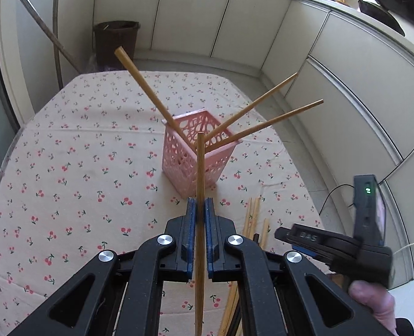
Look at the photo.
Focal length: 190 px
Along the viewing direction, how far away is point (248, 226)? Report lengths in centimetres. Answer in a sentence.
The distance from the camera to point (248, 226) is 28.2 cm.
Depth check: is the cherry tablecloth located at (79, 172) in front of point (93, 111) from the camera's point of view?
Yes
What is the distance between the camera and the pink basket located at (185, 165)? Report lengths in centimetres. Answer in a sentence.
The depth of the pink basket located at (185, 165) is 22.8 cm.
